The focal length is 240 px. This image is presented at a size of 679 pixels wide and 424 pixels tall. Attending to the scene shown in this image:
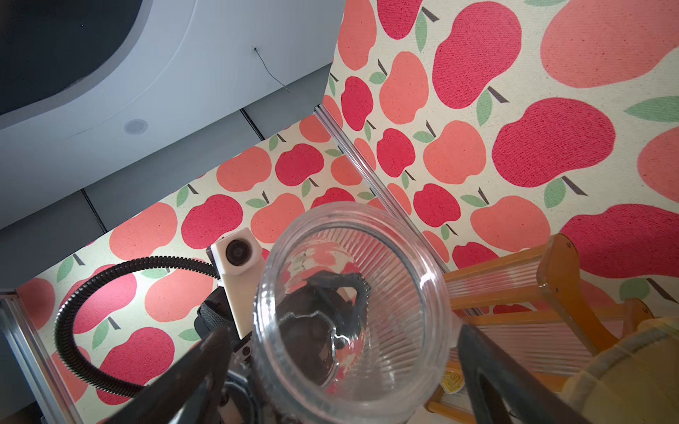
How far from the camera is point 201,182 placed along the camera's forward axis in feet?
2.62

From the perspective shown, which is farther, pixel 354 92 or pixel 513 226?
pixel 354 92

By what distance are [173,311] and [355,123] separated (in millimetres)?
798

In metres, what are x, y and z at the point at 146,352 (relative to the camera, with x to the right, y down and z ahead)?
(-0.530, 0.375, 0.645)

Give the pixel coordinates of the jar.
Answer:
[353, 311]

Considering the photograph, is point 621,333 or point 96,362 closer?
point 621,333

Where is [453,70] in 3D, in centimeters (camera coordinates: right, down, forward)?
(23.7, -26.4, 50.0)

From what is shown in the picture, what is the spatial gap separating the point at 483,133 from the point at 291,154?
0.63 meters

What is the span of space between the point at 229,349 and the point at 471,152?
60.4 centimetres

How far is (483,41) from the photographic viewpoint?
43.0cm

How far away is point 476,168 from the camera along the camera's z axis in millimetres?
567

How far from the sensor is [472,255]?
727mm

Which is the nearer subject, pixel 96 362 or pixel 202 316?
pixel 202 316

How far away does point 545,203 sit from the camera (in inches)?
18.95

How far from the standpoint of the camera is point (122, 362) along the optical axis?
62.8 centimetres

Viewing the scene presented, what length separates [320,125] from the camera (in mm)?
971

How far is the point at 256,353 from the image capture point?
0.09 meters

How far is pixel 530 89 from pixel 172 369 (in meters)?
0.56
